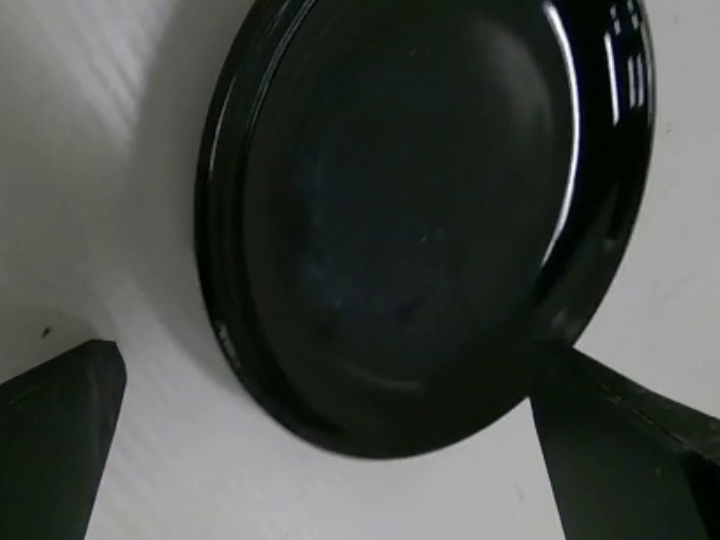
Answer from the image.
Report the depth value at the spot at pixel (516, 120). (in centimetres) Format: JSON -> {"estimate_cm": 19.1}
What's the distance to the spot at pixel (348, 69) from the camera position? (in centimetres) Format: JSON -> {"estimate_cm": 15.4}
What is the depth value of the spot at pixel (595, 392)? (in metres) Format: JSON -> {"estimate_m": 0.112}
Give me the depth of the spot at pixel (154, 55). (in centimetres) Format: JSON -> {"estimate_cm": 13.7}
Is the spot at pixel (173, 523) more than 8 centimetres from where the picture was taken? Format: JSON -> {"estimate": true}
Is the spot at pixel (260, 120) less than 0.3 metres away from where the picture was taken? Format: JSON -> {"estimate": true}
